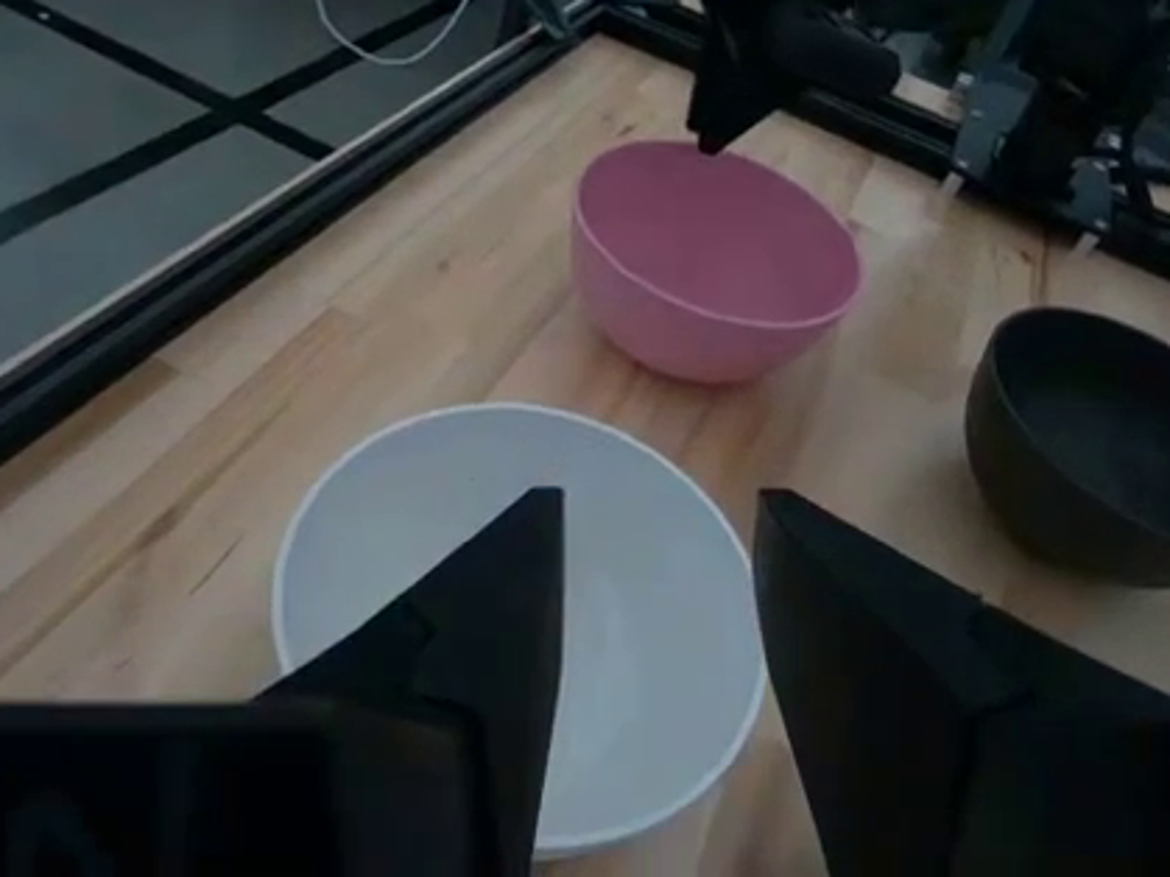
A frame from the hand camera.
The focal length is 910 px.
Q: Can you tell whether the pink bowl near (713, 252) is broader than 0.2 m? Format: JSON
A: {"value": false}
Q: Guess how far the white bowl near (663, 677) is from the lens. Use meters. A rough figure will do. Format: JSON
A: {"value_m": 0.30}
